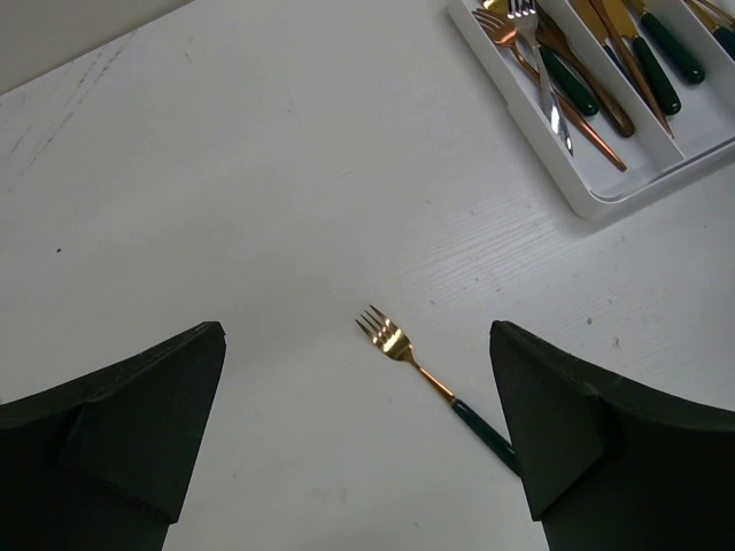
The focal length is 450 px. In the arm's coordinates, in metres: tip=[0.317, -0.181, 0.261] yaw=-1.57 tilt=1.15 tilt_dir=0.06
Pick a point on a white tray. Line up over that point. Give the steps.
White tray: at (595, 188)
Where the gripper would land: (402, 373)
Error right in the image ~ 0.173 m
Error up in the image ~ 0.154 m
Image right, in the arm's axes = (cos(yaw), sin(yaw)) = (cos(-1.57), sin(-1.57)) = (0.001, -1.000)
Image up, in the arm's axes = (-sin(yaw), cos(yaw)) = (1.000, 0.001)
Move = error right * image right + error up * image up = 0.173 * (0.001, -1.000) + 0.154 * (1.000, 0.001) = (0.154, -0.173) m
Target = tip + move = (0.317, -0.181) + (0.154, -0.173) = (0.471, -0.354) m
Distance to move = sqrt(0.154**2 + (-0.173)**2) = 0.232 m
Already lined up (within 0.02 m)? 0.232 >= 0.02, so no
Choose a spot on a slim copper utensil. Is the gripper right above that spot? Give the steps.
Slim copper utensil: at (549, 35)
Where the gripper would land: (402, 373)
Error right in the image ~ 0.149 m
Error up in the image ~ 0.309 m
Image right, in the arm's axes = (cos(yaw), sin(yaw)) = (cos(-1.57), sin(-1.57)) = (0.001, -1.000)
Image up, in the arm's axes = (-sin(yaw), cos(yaw)) = (1.000, 0.001)
Move = error right * image right + error up * image up = 0.149 * (0.001, -1.000) + 0.309 * (1.000, 0.001) = (0.309, -0.149) m
Target = tip + move = (0.317, -0.181) + (0.309, -0.149) = (0.626, -0.330) m
Distance to move = sqrt(0.309**2 + (-0.149)**2) = 0.343 m
Lined up (within 0.02 m)? 0.343 >= 0.02, so no
